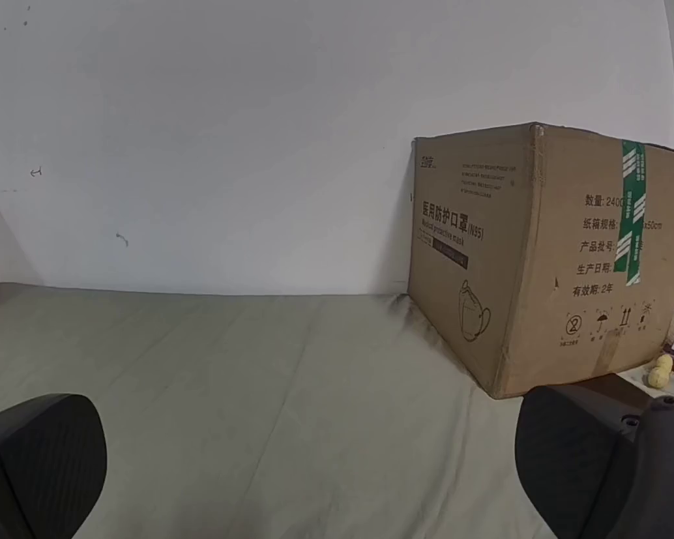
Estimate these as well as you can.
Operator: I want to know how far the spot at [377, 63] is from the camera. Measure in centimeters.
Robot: 100.2 cm
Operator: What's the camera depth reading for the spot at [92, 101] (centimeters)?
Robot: 90.5 cm
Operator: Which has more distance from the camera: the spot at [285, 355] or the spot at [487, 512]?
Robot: the spot at [285, 355]
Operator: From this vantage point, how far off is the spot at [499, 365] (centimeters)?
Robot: 63.9 cm
